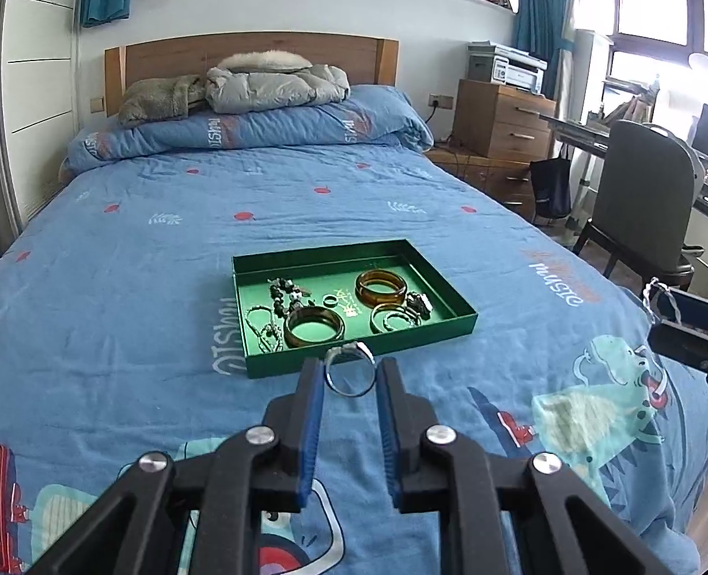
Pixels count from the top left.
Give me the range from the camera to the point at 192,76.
About 118.0 centimeters.
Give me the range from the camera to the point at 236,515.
About 5.3 centimeters.
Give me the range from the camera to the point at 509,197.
About 195.1 centimeters.
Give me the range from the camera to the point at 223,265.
About 55.2 centimeters.
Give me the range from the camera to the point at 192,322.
About 43.4 centimeters.
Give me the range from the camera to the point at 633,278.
About 150.1 centimeters.
